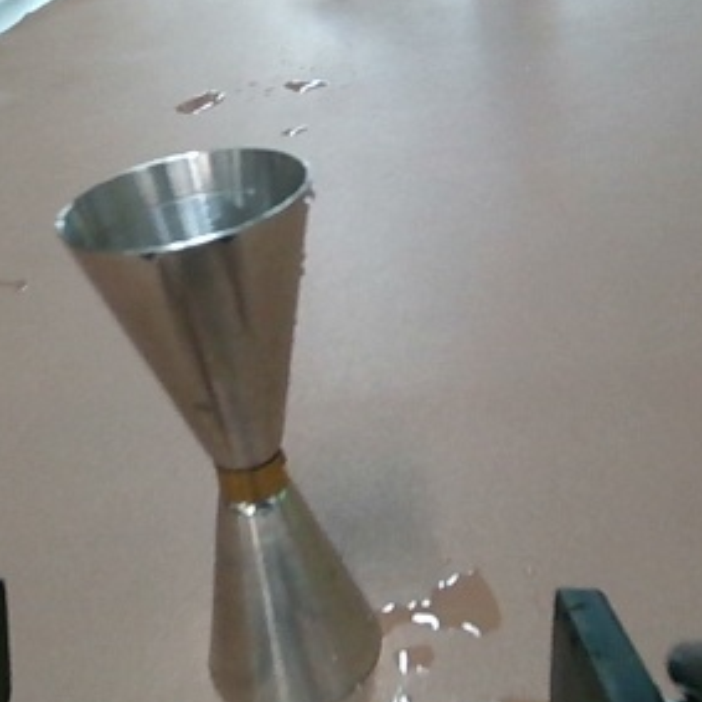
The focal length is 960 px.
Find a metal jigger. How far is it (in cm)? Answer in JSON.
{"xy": [187, 244], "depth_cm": 15.9}
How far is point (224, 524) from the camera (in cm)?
21.2
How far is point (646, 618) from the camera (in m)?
0.22
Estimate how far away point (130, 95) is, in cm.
77.7
